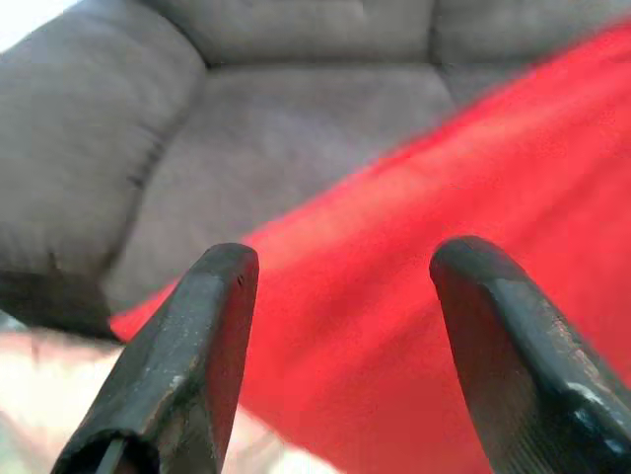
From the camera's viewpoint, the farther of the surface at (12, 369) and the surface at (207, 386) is the surface at (12, 369).
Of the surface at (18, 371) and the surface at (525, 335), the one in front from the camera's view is the surface at (525, 335).
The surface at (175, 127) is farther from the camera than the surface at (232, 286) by 55.6 centimetres.
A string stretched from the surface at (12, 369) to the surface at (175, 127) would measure 40.5 centimetres.
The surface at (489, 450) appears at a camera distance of 7.3 centimetres.
